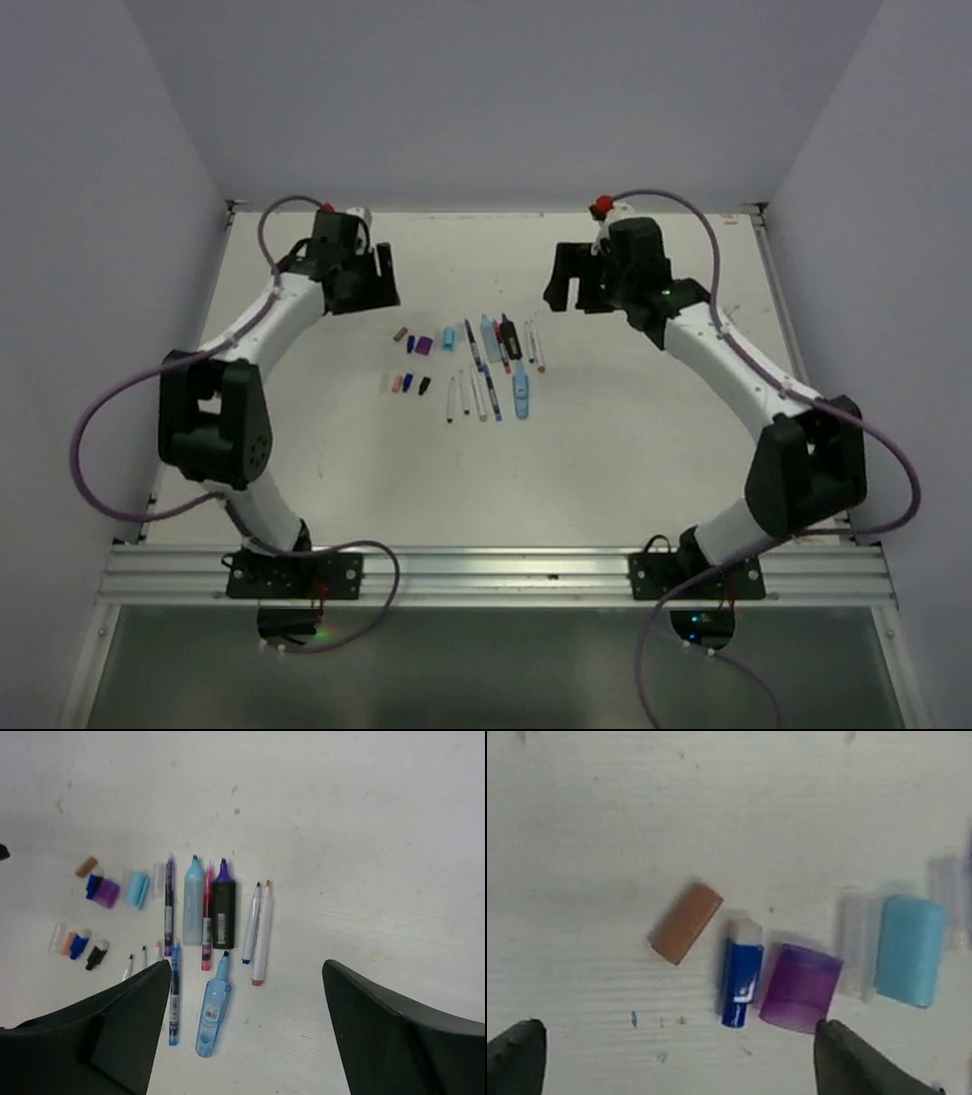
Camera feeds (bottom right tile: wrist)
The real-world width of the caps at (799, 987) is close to 2.5 centimetres.
